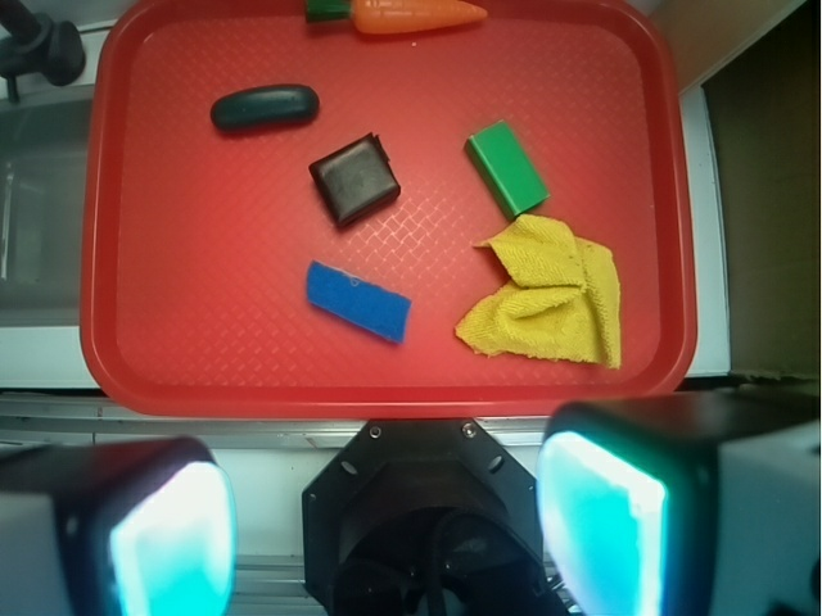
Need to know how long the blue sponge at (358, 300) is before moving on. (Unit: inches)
~2.5 inches

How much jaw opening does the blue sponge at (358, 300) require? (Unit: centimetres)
~2.7 centimetres

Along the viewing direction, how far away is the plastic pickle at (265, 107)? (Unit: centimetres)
~26.3 centimetres

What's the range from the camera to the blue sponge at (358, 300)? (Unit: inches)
~10.1 inches

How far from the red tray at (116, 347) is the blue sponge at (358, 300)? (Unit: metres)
~0.159 metres

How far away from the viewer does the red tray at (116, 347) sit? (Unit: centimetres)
~26.3 centimetres

